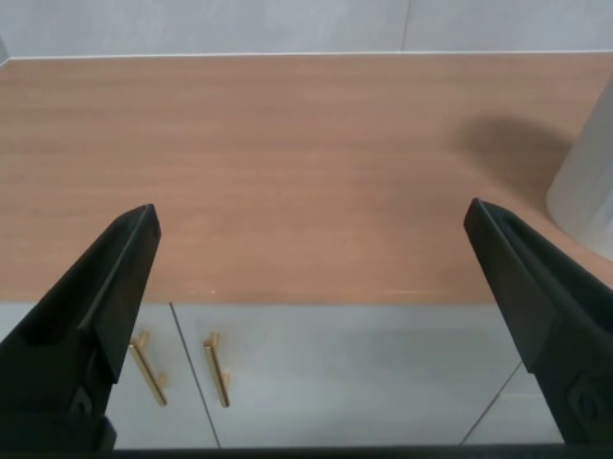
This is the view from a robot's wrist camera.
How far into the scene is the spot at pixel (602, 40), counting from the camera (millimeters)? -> About 838 mm.
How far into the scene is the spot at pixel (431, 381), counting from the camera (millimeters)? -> About 530 mm.
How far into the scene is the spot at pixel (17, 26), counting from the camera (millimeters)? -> About 764 mm.
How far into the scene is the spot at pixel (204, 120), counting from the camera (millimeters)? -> About 618 mm.
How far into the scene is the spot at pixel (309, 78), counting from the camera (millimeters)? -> About 750 mm.
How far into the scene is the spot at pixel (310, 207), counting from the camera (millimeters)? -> About 468 mm.
